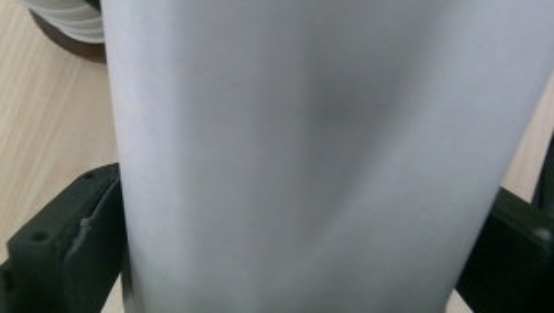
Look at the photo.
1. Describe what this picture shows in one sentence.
A close-up view shows a large, smooth, silvery-grey object between two dark gripper fingers above a light wood-grain surface, with part of a white ribbed item at the top left.
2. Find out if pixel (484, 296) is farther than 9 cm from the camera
No.
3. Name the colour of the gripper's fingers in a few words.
They are black.
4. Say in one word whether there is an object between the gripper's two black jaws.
Yes
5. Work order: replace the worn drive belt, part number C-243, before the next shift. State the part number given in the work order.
The part number is C-243.
